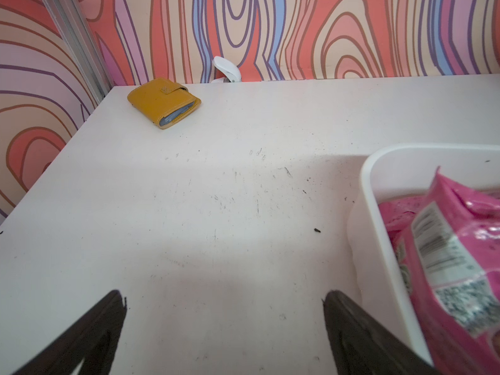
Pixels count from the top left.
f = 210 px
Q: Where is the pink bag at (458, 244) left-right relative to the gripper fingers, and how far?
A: Right by 3.7 in.
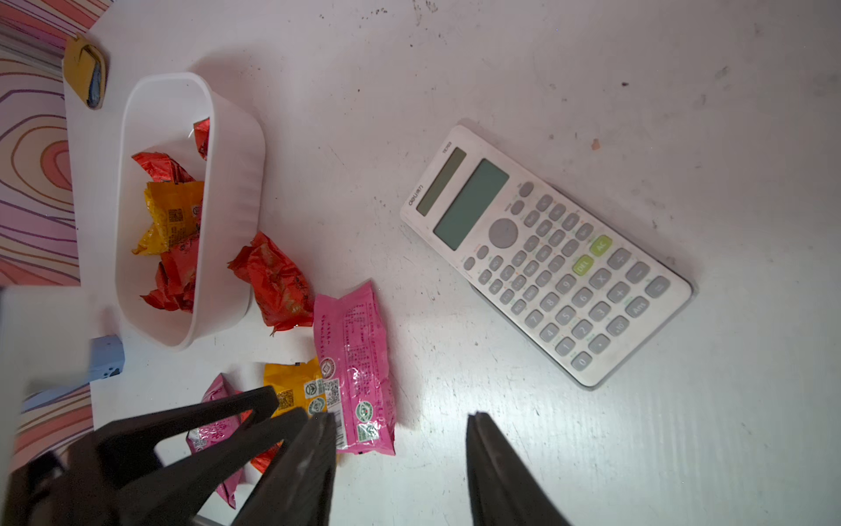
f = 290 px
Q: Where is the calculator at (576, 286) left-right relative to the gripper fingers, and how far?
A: Right by 4.0 in.
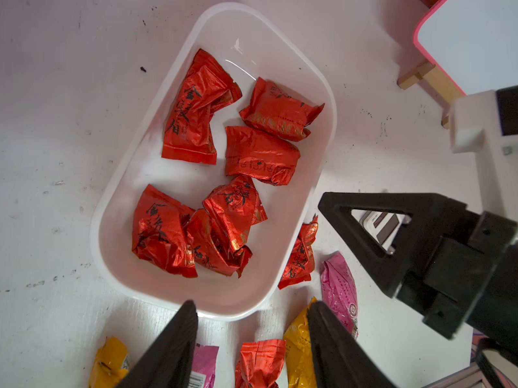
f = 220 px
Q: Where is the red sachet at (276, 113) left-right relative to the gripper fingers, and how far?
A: Right by 1.0 in.
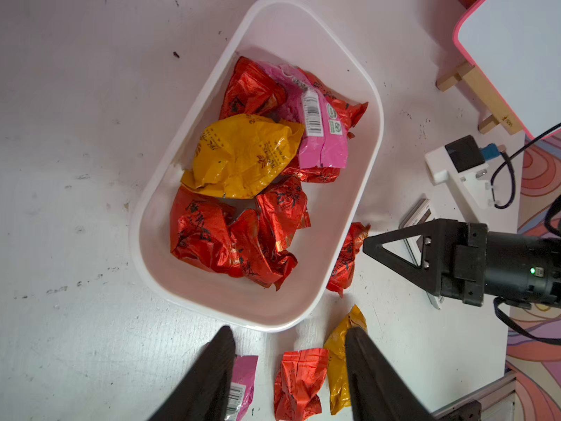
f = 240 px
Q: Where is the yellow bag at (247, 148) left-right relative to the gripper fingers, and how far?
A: Left by 1.3 in.
